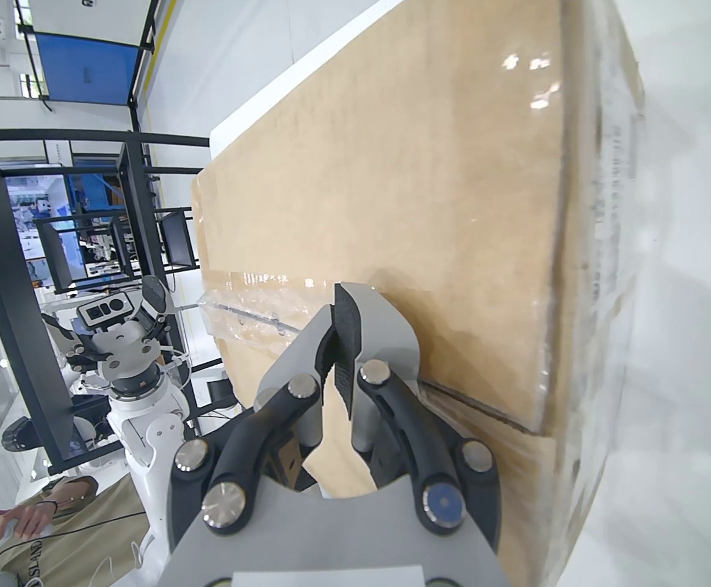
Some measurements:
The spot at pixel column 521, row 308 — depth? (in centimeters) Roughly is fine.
Approximately 10 centimetres
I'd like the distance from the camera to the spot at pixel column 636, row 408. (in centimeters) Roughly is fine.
Approximately 19 centimetres
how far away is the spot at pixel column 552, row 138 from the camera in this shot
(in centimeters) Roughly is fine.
Approximately 8 centimetres
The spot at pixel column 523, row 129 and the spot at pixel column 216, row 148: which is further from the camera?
The spot at pixel column 216, row 148
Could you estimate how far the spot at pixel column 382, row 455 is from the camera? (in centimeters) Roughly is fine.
Approximately 8 centimetres
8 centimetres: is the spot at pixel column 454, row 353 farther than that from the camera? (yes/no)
Yes
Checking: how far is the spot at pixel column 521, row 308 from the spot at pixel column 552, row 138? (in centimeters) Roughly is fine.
Approximately 5 centimetres
